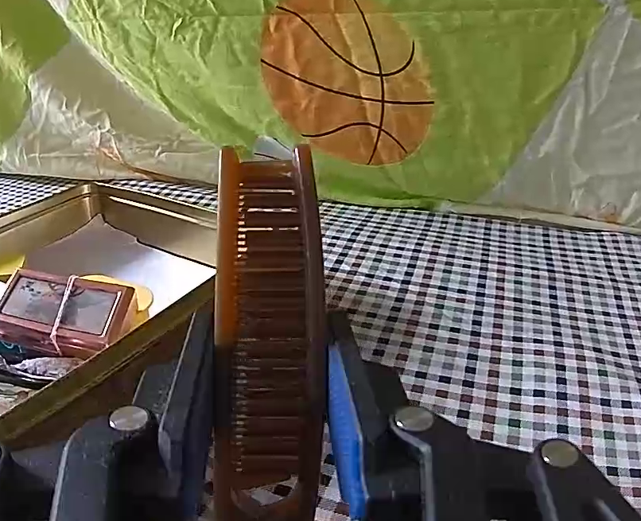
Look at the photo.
What distance separates the pink card box located at <66, 312> from the camera?
a. 31 cm b. 64 cm c. 22 cm d. 45 cm
c
The spot at pixel <313, 412> is how far from the brown comb located at <269, 328>, in centimeters?
2 cm
which is nearer, the brown comb located at <269, 328> or the checked table located at <619, 367>
a. the checked table b. the brown comb
b
I'm trying to figure out if the spot at pixel <559, 30> or the spot at pixel <313, 412> is closer to the camera. Which?
a. the spot at pixel <559, 30> b. the spot at pixel <313, 412>
b
which of the spot at pixel <12, 499> and the spot at pixel <596, 138> does the camera see from farther away
a. the spot at pixel <596, 138> b. the spot at pixel <12, 499>
a
the depth at the spot at pixel <455, 394>?
a. 25 cm b. 83 cm c. 45 cm
a
